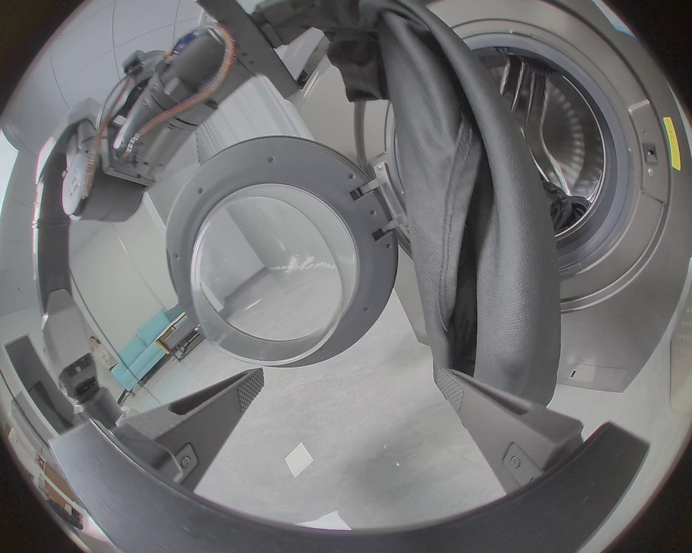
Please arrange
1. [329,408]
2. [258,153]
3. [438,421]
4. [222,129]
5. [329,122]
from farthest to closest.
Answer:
[222,129] > [329,408] > [438,421] > [329,122] > [258,153]

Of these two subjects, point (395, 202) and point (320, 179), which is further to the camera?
point (395, 202)

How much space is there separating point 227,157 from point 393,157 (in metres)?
0.27

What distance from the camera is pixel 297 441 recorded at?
46.3 centimetres

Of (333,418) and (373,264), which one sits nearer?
(373,264)

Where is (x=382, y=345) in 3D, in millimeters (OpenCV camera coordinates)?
(132, 261, 667)

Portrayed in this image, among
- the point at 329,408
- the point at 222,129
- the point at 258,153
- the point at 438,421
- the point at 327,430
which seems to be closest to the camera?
the point at 258,153

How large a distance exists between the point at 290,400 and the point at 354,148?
2.701ft

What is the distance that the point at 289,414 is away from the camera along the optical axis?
1.874ft

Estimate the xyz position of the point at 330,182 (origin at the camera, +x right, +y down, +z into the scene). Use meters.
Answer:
(-0.025, -0.147, 0.276)

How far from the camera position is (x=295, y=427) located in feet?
1.69

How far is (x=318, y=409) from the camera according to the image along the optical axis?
21.57 inches

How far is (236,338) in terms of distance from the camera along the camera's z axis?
0.31m

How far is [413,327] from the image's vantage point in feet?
1.74

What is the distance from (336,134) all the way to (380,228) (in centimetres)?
19.7

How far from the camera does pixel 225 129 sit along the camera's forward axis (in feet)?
4.82

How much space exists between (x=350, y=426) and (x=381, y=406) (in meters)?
0.11

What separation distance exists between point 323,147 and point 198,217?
243 mm

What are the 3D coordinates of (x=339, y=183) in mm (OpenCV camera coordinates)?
(-11, -146, 278)

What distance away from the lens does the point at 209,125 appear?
5.496 feet

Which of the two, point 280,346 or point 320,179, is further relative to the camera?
point 280,346

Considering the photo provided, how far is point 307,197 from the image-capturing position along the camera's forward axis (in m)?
0.28

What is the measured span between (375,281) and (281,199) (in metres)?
0.21
